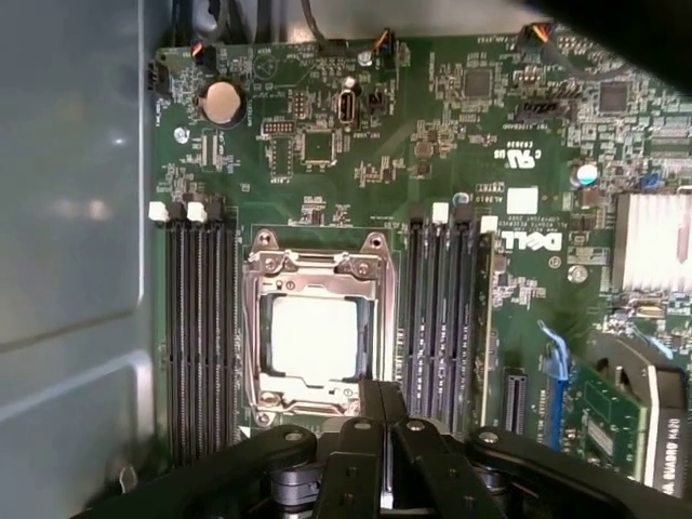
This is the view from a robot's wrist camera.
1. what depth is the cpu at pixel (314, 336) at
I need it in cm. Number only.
21.2
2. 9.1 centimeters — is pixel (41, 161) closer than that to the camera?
No
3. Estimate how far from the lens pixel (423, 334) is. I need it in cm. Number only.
20.6
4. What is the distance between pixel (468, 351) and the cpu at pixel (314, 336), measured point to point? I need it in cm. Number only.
7.5
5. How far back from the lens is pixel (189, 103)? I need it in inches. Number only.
8.5
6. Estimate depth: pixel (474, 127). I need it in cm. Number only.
19.5
